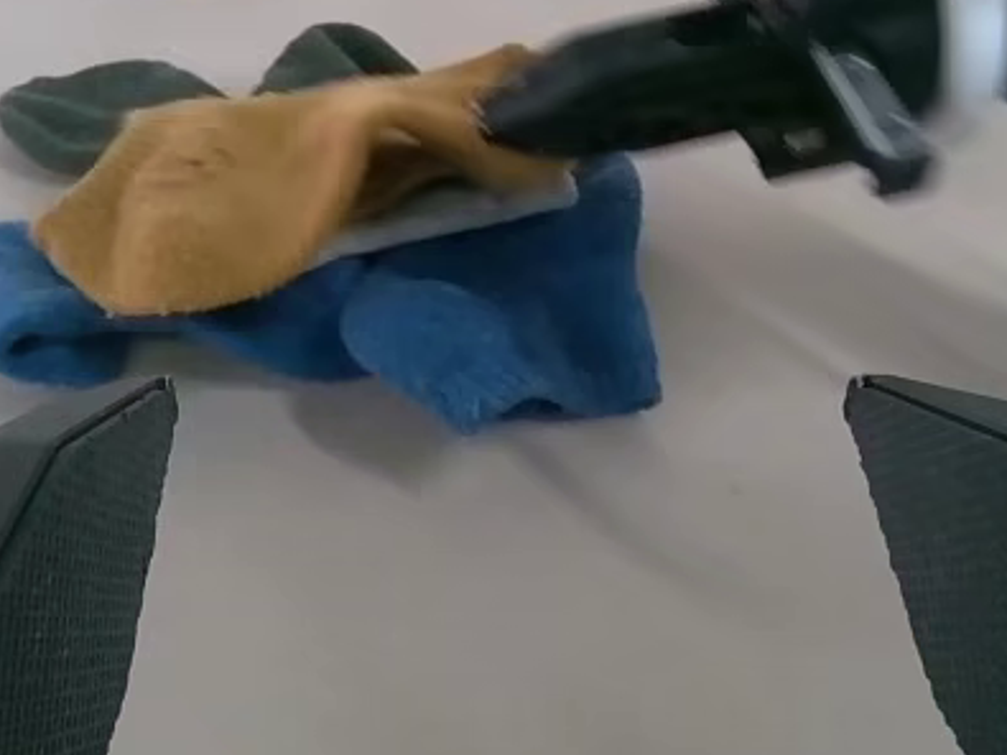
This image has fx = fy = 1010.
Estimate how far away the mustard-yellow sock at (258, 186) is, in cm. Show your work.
Real size: about 12.5 cm
Edges: (41, 249), (479, 123)
Size in the image = sqrt((479 - 41)^2 + (249 - 123)^2) = 456 px
Depth = focal length * real size / size in the image = 1010 * 12.5 / 456 = 27.7 cm
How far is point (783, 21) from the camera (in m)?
0.24
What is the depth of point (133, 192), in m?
0.27
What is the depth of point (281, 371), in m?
0.28
